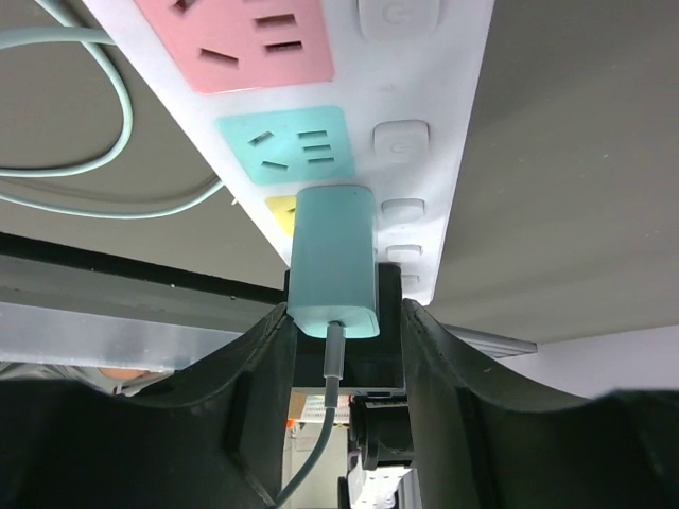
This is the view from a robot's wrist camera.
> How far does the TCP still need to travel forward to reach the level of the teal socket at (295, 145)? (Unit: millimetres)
17mm
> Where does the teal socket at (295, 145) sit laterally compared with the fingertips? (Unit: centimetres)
Left 1.5cm
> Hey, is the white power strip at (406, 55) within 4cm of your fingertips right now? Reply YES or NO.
NO
